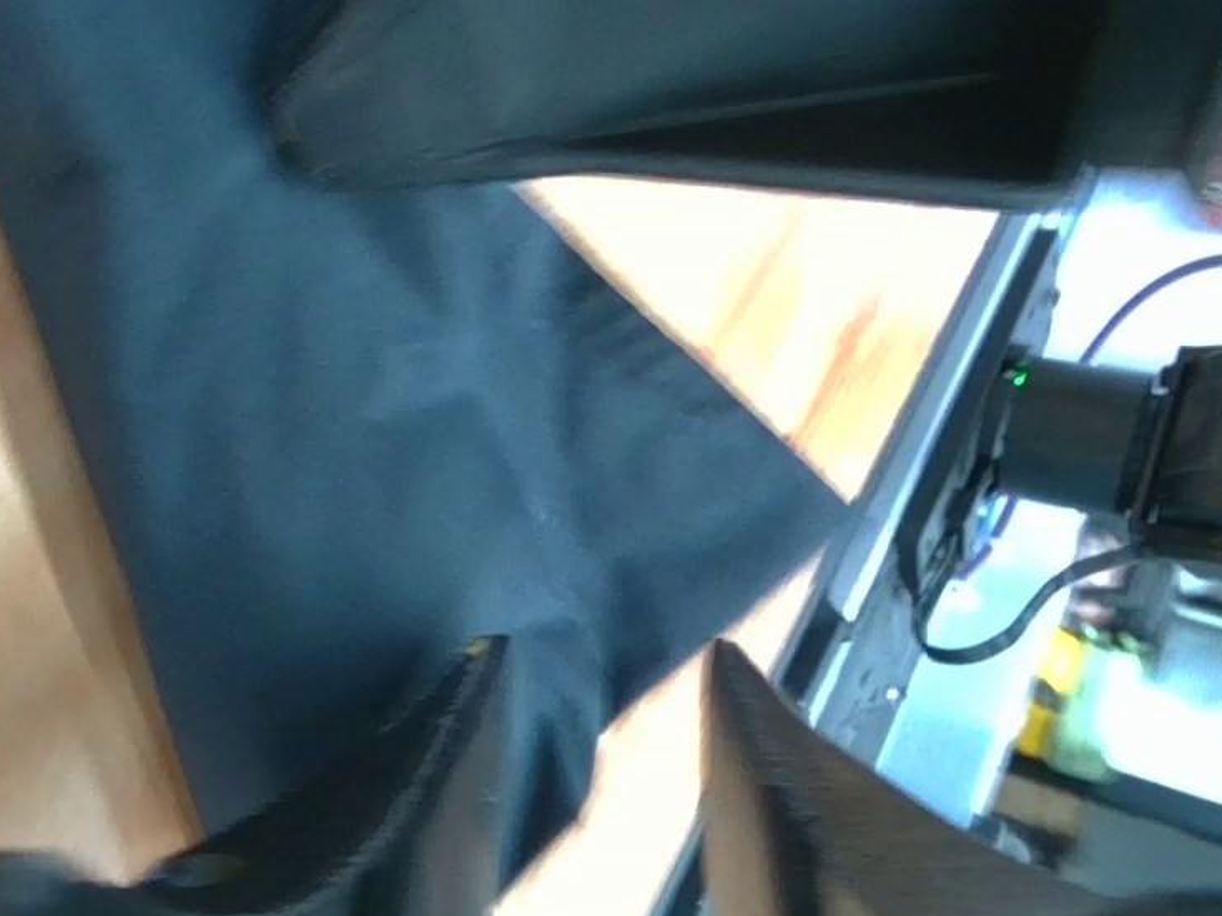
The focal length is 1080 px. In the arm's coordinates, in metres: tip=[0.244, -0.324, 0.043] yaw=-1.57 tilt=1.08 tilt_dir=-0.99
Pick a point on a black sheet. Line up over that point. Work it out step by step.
Black sheet: at (421, 458)
Where the gripper would land: (453, 617)
Offset right in the image ≈ -0.003 m
Offset up in the image ≈ 0.026 m
Image right, in the arm's axes = (cos(yaw), sin(yaw)) = (cos(-1.57), sin(-1.57)) = (0.001, -1.000)
Image up, in the arm's axes = (-sin(yaw), cos(yaw)) = (1.000, 0.001)
Move = offset right · image right + offset up · image up = -0.003 · (0.001, -1.000) + 0.026 · (1.000, 0.001) = (0.026, 0.003) m
Goal = tip + move = (0.244, -0.324) + (0.026, 0.003) = (0.270, -0.321) m
Distance to move = √(0.026² + 0.003²) = 0.026 m
Lined up to begin with (within 0.02 m)? 0.026 ≥ 0.02, so no
